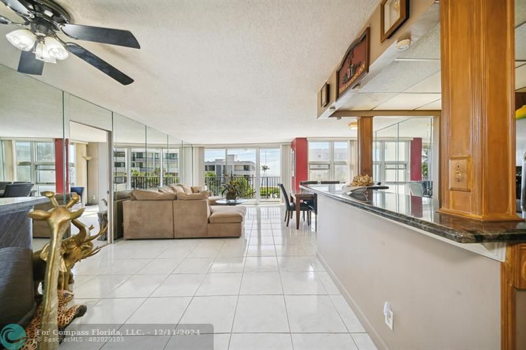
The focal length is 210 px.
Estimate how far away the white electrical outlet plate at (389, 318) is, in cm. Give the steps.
Edges: (389, 309), (390, 329)
Physical size: about 12.3 cm
Size in the image = sqrt((390 - 389)^2 + (329 - 309)^2) = 20 px
Depth = focal length * physical size / size in the image = 210 * 12.3 / 20 = 129.2 cm
